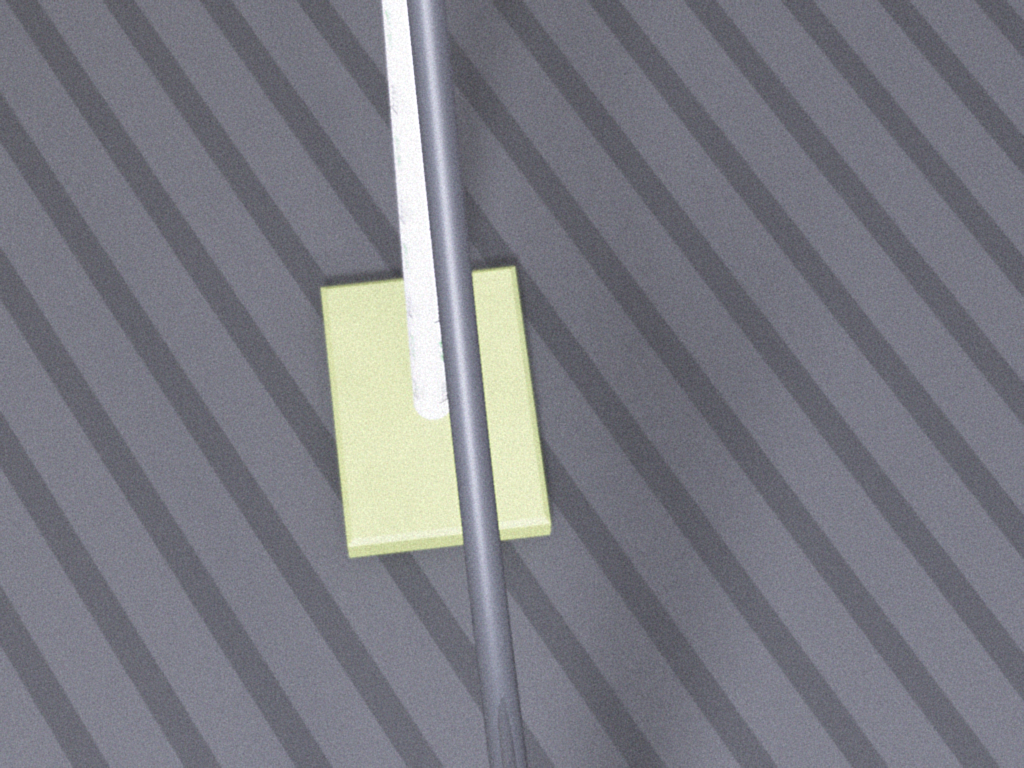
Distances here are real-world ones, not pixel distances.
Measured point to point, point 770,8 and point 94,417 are 30.9cm apart.
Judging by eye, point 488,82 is 96.2cm from the camera.
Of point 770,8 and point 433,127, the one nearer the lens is point 433,127.
